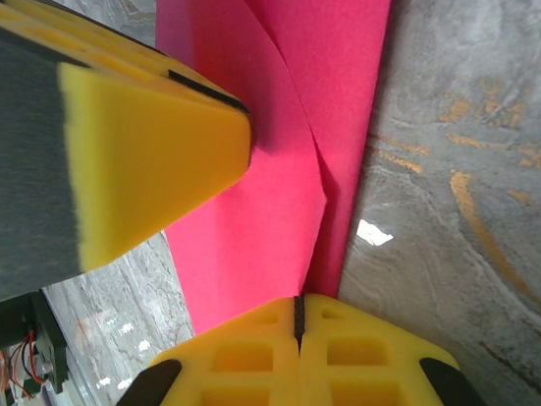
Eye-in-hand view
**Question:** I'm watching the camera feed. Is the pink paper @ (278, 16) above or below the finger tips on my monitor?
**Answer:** Above.

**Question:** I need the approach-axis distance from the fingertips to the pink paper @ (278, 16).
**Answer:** 0.022 metres.

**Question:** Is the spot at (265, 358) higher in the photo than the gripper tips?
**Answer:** No.

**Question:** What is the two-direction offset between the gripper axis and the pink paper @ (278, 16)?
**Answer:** 0.005 metres left, then 0.067 metres up.

